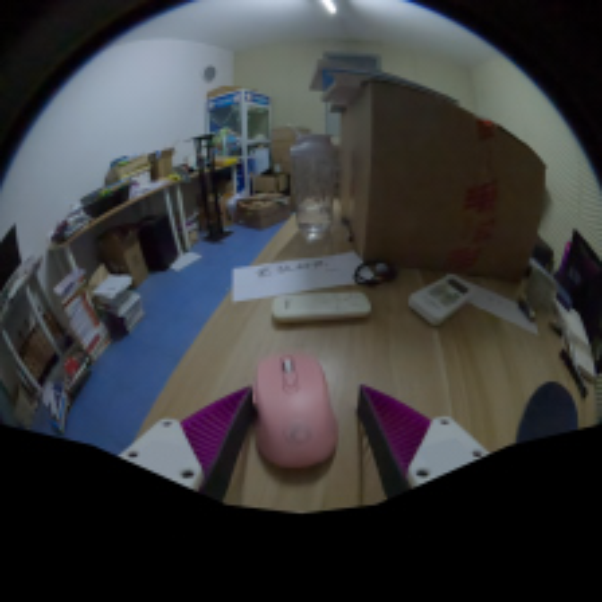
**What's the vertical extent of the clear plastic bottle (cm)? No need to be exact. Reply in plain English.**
It's 21 centimetres tall.

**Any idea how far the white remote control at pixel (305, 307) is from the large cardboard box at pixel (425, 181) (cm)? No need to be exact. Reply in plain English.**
26 centimetres or so.

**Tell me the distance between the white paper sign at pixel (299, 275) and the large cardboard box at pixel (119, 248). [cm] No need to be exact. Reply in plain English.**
Just about 186 centimetres.

